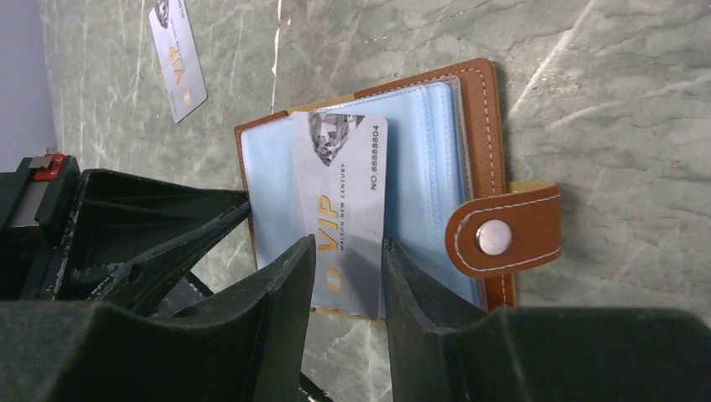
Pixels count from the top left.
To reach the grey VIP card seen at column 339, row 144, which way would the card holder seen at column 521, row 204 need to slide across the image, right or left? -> Left
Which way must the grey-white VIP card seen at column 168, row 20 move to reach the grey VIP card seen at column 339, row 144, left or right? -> Right
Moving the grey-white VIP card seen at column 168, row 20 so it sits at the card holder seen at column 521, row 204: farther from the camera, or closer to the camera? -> Closer
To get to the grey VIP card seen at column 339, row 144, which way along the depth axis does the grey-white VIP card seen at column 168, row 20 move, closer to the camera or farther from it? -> Closer
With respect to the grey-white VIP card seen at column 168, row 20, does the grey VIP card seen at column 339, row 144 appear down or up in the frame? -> Down
